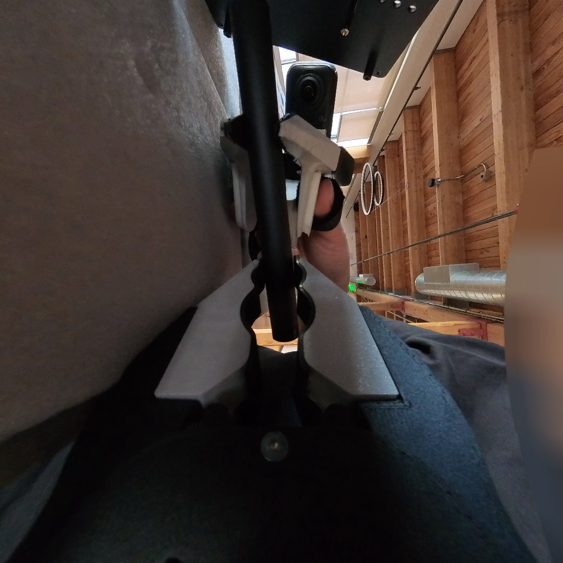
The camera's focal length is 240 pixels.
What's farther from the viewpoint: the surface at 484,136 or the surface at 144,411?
The surface at 484,136.
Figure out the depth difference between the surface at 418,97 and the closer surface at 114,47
442.6 cm.
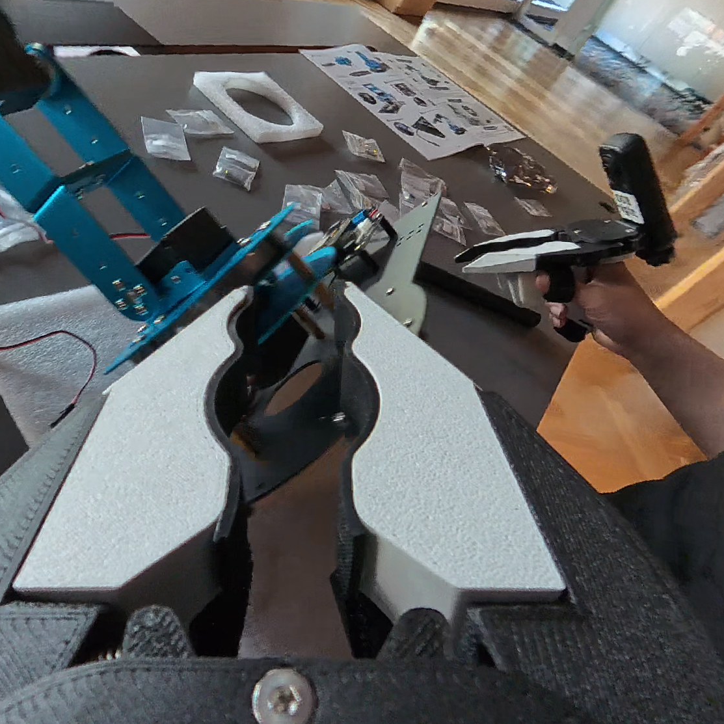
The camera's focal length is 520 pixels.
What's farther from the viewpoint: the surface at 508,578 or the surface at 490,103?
The surface at 490,103.
